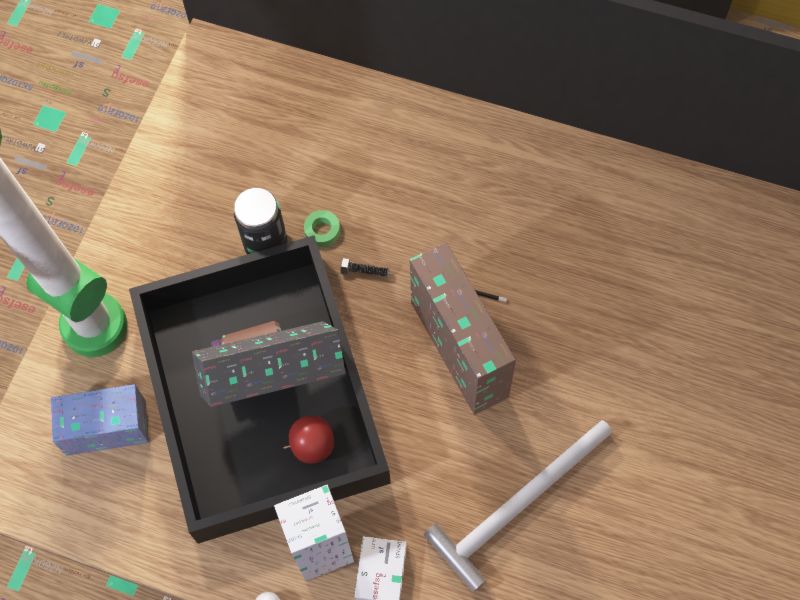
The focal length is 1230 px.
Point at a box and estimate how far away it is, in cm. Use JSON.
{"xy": [461, 328], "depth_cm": 176.6}
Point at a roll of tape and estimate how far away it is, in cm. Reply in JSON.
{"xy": [322, 218], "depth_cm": 201.1}
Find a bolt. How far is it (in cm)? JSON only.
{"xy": [362, 268], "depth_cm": 197.2}
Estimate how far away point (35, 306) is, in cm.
282.0
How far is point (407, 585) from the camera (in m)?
1.789
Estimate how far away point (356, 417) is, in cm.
188.8
